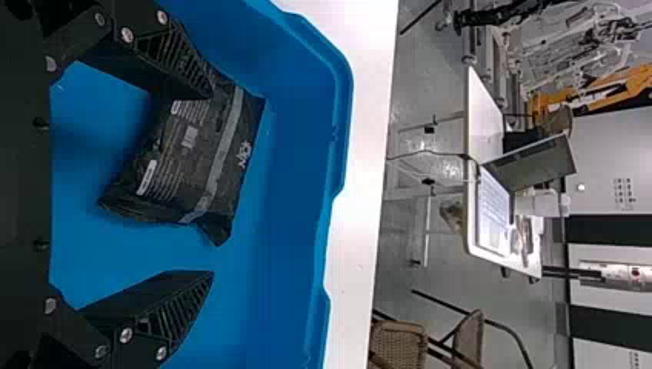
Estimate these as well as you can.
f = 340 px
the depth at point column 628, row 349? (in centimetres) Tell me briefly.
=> Seen from the camera, point column 628, row 349 lies at a depth of 704.3 centimetres.
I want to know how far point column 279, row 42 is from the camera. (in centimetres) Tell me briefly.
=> Point column 279, row 42 lies at roughly 25.9 centimetres from the camera.
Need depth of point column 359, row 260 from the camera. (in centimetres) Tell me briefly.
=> Looking through the camera, point column 359, row 260 is about 42.2 centimetres away.
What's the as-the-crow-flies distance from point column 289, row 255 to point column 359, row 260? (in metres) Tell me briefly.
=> A string stretched from point column 289, row 255 to point column 359, row 260 would measure 0.168 metres.
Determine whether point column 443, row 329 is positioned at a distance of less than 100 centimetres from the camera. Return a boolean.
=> false
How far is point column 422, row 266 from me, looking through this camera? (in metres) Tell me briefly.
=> Relative to the camera, point column 422, row 266 sits at a depth of 2.124 metres.
